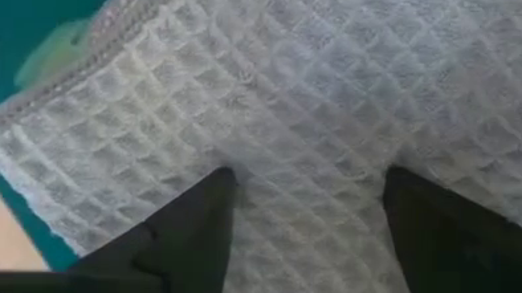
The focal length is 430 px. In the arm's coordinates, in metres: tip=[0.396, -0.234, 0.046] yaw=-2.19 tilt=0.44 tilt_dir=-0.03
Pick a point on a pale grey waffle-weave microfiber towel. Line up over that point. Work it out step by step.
Pale grey waffle-weave microfiber towel: pixel (400, 28)
Where the gripper would land: (310, 183)
Offset right in the picture: about 0.021 m
Offset up in the picture: about 0.036 m
Picture right, in the arm's axes = (cos(yaw), sin(yaw)) = (cos(-2.19), sin(-2.19)) = (-0.580, -0.814)
Picture up, in the arm's axes = (-sin(yaw), cos(yaw)) = (0.814, -0.580)
Move = offset right * picture right + offset up * picture up = 0.021 * (-0.580, -0.814) + 0.036 * (0.814, -0.580) = (0.017, -0.038) m
Target = tip + move = (0.396, -0.234) + (0.017, -0.038) = (0.413, -0.272) m
Distance to move = sqrt(0.017^2 + (-0.038)^2) = 0.042 m
Already lined up (within 0.02 m)? 0.042 >= 0.02, so no
